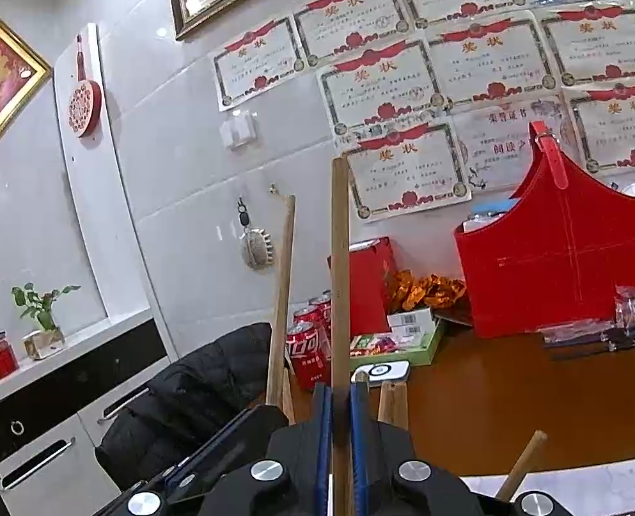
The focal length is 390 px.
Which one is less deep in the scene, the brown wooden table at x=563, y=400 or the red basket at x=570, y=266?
the brown wooden table
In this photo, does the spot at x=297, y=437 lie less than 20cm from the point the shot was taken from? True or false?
true
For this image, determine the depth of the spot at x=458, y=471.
36.2cm
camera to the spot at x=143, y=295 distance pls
134.4cm
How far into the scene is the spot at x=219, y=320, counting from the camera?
123.1cm
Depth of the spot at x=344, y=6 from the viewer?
83.0cm
